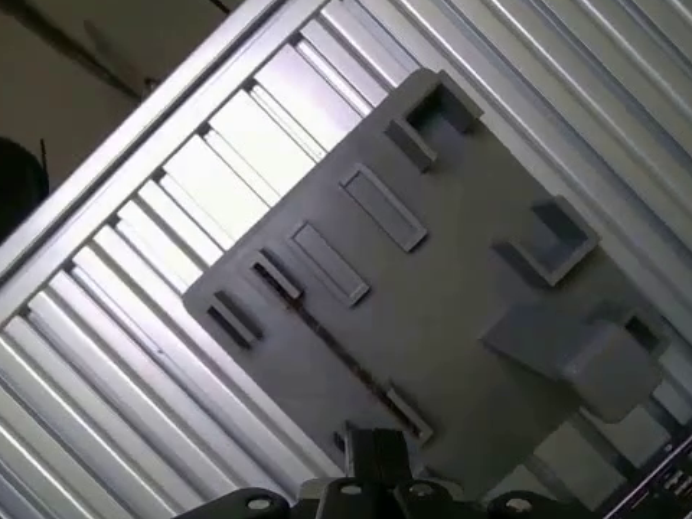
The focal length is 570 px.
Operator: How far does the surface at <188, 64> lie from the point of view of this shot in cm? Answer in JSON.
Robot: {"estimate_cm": 34.6}
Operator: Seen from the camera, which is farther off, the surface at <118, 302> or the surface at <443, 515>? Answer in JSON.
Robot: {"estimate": "surface at <118, 302>"}
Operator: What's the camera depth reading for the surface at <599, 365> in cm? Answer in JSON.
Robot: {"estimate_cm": 20.9}
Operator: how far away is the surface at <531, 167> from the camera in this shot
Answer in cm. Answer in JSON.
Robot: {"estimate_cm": 35.2}
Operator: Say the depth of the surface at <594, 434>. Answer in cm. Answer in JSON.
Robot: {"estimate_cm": 35.5}
